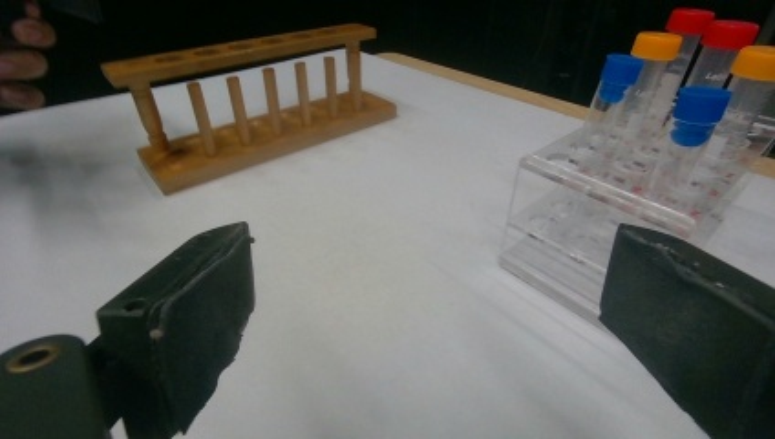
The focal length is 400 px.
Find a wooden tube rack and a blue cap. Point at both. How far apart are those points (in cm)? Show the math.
Wooden tube rack: pixel (192, 160), depth ≈ 32.2 cm
Blue cap: pixel (622, 66), depth ≈ 18.4 cm
Difference across the image ≈ 26.9 cm
Depth difference = 32.2 - 18.4 = 13.8 cm
Straight-line distance = √(difference across the image² + depth difference²) = √(26.9² + 13.8²) = 30.2 cm
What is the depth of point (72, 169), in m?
0.343
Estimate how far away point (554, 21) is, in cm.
143.1
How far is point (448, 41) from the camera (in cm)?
156.2
